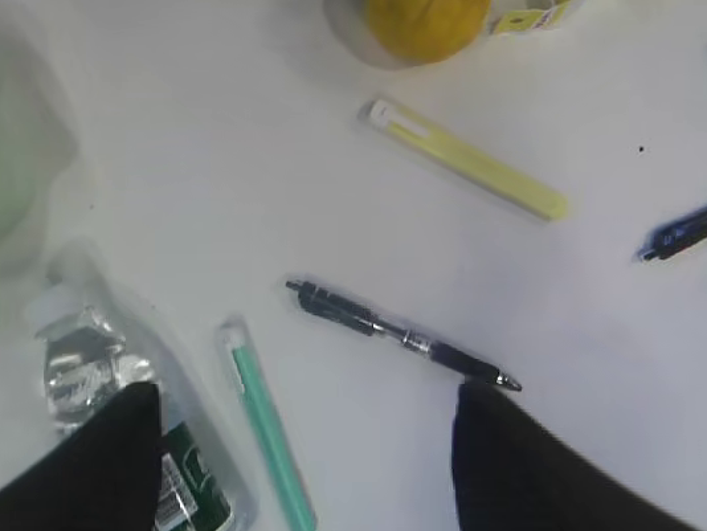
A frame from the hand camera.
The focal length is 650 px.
Query: how far sideways is the teal pen-shaped stick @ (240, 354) from the tool tip
In centimeters, please. Format: JSON Count right as positive.
Result: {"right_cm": -3.5}
Query: How far does the hand need to go straight ahead to be even with the teal pen-shaped stick? In centimeters, please. Format: JSON
Result: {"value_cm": 22.1}
